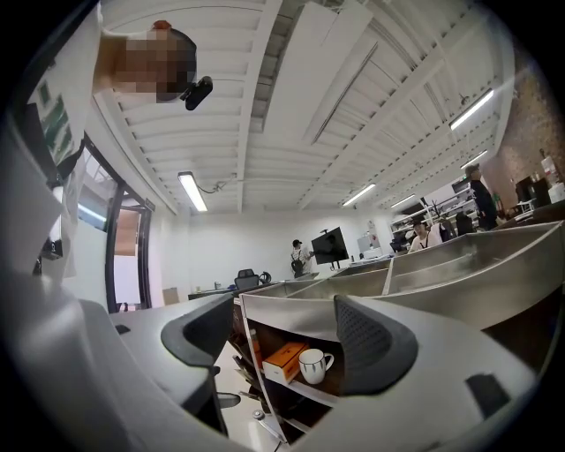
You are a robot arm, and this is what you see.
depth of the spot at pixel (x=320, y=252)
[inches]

Its depth is about 132.4in.

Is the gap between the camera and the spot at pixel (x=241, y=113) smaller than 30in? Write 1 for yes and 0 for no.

0

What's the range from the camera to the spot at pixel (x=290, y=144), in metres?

The depth is 1.967m.

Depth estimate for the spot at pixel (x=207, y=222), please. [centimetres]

It's 318.2cm away.

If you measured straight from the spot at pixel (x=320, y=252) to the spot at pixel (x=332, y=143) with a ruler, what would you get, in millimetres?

The distance is about 2489mm.

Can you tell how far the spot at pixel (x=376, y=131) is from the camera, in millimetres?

That's 1579mm.

